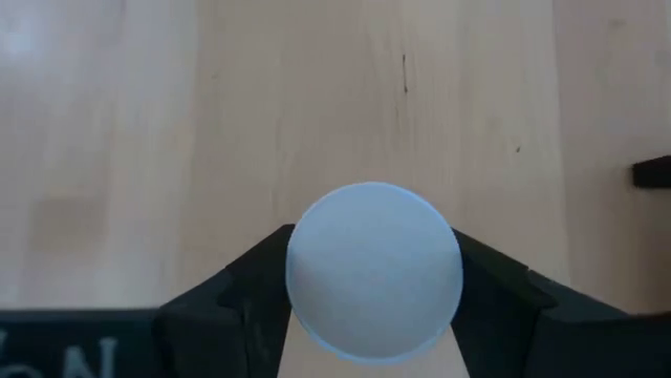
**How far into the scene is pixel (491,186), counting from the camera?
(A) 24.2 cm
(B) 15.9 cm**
B

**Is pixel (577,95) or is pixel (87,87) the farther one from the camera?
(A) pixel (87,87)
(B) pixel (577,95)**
A

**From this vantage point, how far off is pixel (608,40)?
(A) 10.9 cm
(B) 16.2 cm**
B

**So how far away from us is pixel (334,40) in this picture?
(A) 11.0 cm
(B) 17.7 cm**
B

